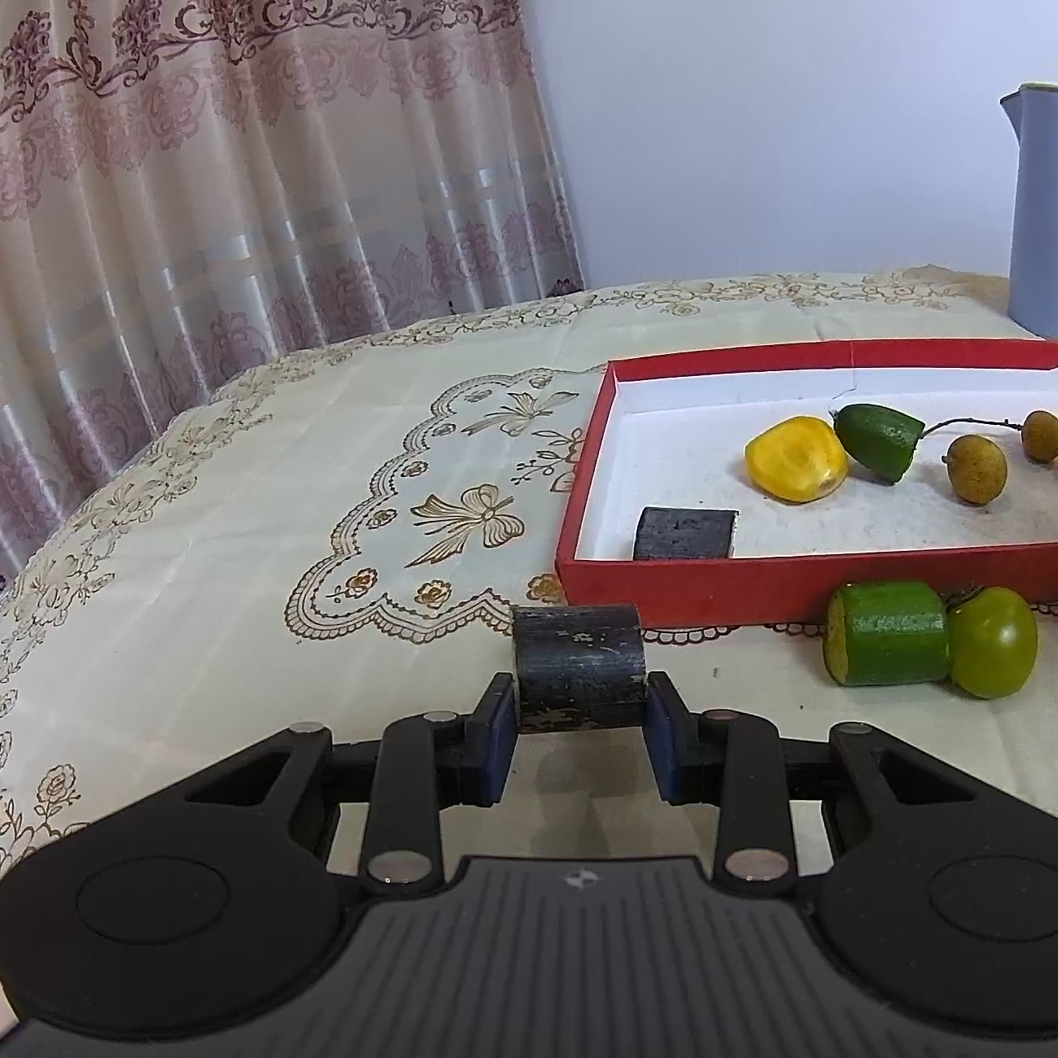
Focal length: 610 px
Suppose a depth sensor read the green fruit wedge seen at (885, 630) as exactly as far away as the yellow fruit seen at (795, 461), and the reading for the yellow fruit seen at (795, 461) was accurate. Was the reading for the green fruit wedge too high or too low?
too high

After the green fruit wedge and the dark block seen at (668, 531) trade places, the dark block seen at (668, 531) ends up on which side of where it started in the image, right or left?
right

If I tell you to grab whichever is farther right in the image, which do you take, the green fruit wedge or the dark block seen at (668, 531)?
the green fruit wedge

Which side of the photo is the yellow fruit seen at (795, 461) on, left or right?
right

